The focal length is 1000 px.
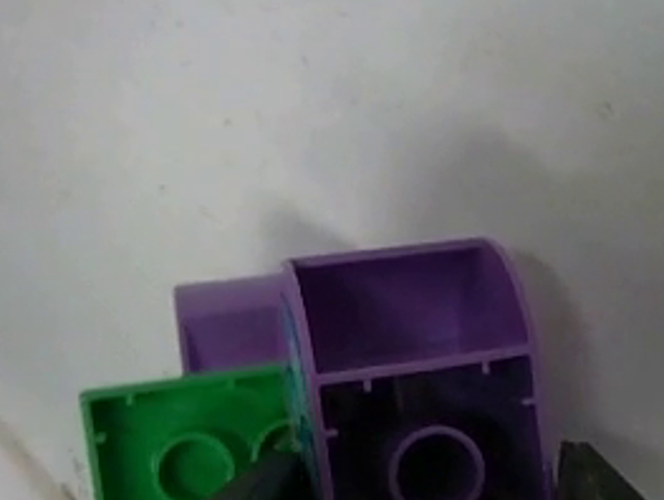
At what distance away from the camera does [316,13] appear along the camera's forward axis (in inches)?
7.71

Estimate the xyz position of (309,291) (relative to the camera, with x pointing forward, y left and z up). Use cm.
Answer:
(14.5, 0.3, -0.6)

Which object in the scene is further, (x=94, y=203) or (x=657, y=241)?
(x=94, y=203)

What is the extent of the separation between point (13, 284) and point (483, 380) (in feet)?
0.55

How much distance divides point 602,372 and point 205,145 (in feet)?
0.33

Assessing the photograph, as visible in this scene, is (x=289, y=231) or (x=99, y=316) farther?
(x=99, y=316)

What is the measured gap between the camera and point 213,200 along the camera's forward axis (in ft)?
0.71

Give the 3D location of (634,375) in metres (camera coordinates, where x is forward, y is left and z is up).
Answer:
(0.155, -0.048, -0.020)

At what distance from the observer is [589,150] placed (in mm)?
159

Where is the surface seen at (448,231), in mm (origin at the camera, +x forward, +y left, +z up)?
(178, -21, 3)

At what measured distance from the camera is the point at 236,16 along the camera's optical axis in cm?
21.0

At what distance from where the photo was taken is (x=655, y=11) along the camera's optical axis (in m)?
0.15

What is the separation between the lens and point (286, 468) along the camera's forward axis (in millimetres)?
131

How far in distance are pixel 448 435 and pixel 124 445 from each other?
5.9 cm

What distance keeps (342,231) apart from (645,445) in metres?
0.07

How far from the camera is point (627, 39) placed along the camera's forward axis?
0.15 m

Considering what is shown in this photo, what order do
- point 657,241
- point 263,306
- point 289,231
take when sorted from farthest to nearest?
point 289,231 > point 263,306 > point 657,241

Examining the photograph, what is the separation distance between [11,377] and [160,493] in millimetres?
124

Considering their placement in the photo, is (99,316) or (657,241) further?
(99,316)

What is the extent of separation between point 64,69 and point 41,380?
7.8 cm

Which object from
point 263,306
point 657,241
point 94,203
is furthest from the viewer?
point 94,203

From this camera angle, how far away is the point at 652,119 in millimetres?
151

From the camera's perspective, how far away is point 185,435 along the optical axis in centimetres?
16.3
